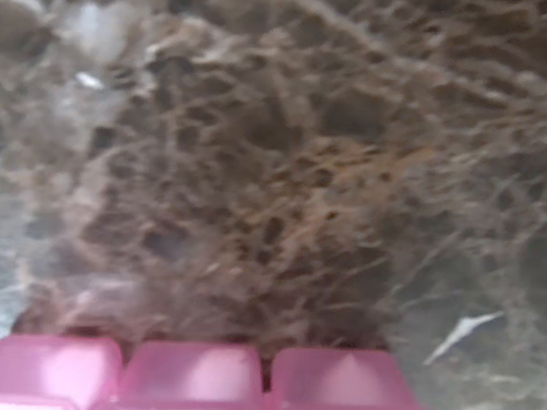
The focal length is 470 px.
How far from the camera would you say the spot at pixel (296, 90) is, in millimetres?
86 millimetres

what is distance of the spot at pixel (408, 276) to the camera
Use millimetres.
97 millimetres

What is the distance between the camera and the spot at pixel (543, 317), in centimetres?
10.1 centimetres

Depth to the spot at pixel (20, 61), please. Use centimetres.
8.3 centimetres

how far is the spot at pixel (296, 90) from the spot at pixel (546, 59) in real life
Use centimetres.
4.7 centimetres

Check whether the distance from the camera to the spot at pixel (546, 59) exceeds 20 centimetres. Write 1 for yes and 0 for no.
0

